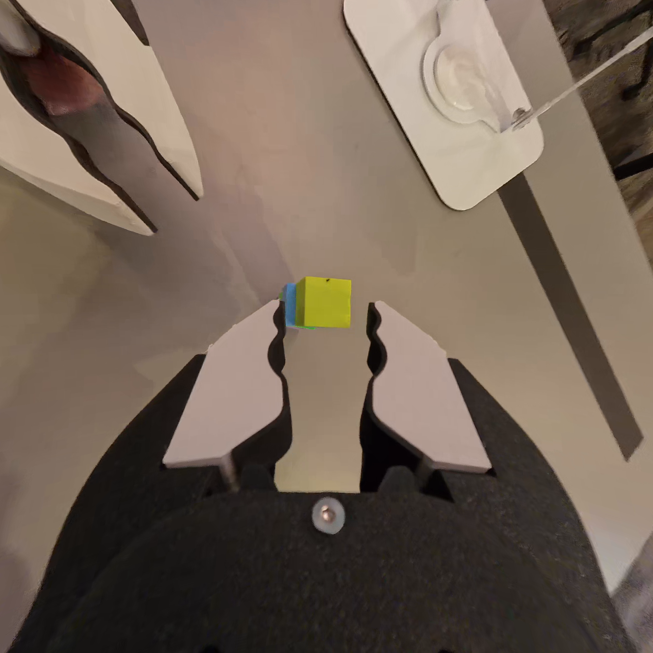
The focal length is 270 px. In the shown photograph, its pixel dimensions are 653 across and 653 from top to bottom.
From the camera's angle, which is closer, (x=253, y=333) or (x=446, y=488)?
(x=446, y=488)

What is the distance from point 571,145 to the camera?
1.100 feet

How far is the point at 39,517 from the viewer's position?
188 mm

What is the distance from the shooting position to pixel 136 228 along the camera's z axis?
5.22 inches

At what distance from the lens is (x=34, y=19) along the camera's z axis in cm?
9.6

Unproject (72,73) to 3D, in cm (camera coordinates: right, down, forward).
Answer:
(-13.1, -13.0, 14.1)

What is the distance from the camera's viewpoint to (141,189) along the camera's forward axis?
205 mm

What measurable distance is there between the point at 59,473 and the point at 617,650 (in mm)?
280

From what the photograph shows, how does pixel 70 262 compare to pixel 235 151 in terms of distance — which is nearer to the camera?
pixel 70 262

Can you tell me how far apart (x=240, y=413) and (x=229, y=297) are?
0.168 m

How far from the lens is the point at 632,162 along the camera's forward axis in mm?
1317

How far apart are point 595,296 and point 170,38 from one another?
0.514 m

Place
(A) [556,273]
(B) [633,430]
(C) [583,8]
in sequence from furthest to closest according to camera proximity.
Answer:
(C) [583,8] > (B) [633,430] > (A) [556,273]

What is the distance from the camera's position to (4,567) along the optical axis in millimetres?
182

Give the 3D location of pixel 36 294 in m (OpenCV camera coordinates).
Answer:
(-0.198, -0.022, 0.187)

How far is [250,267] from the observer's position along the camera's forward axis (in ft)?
0.749

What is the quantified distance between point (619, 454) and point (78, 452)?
590 mm
